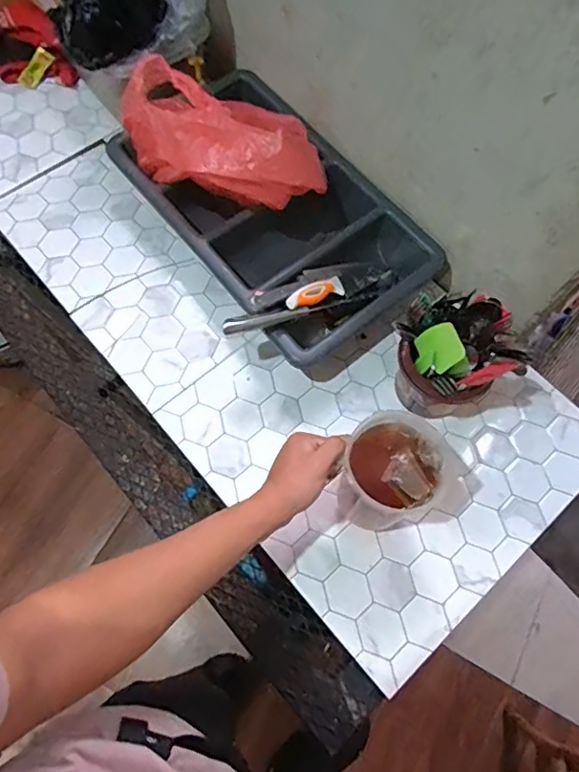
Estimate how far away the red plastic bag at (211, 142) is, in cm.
77.3
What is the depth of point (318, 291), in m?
0.756
